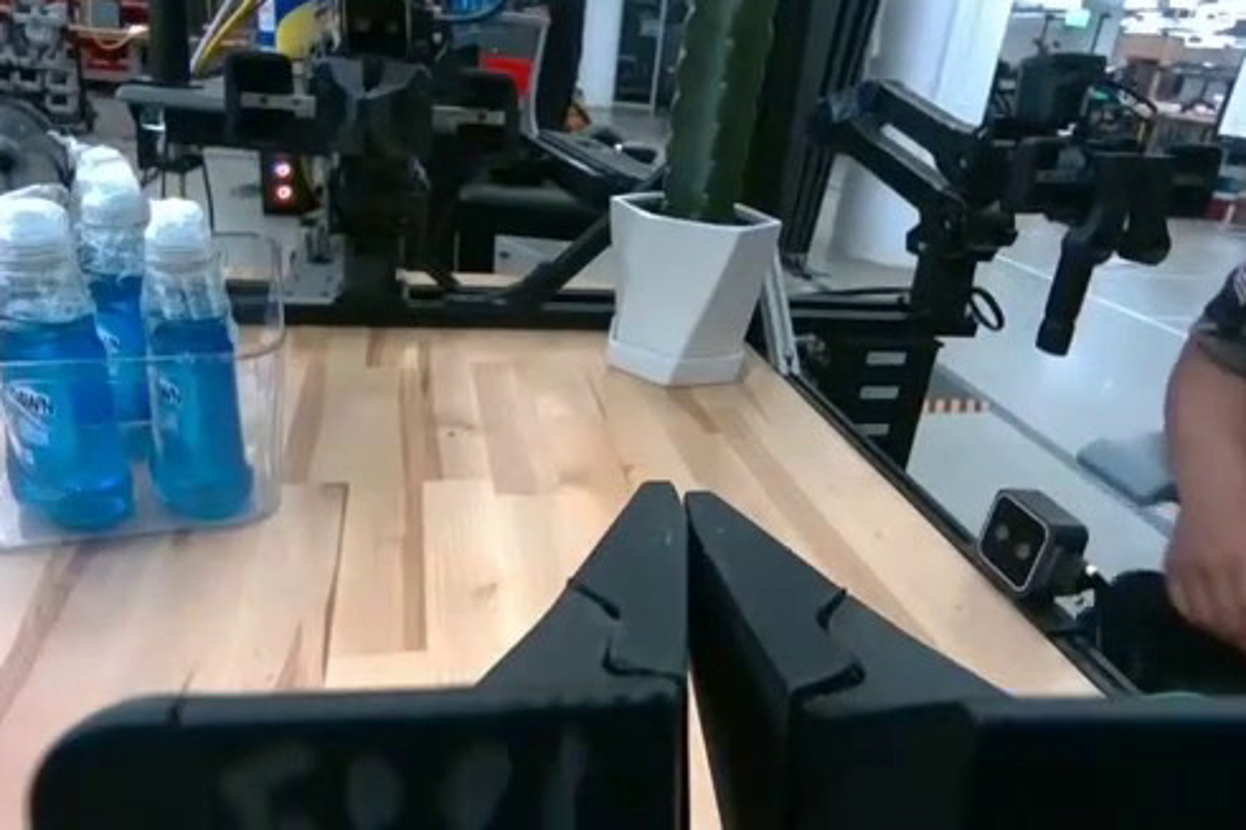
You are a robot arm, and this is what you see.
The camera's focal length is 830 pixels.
(1) Write the position of the small blue bottle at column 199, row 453 relative to the camera as x, y, z, in cm, using the axes x right, y down, z forward.
Solution: (-21.2, 3.6, 41.6)
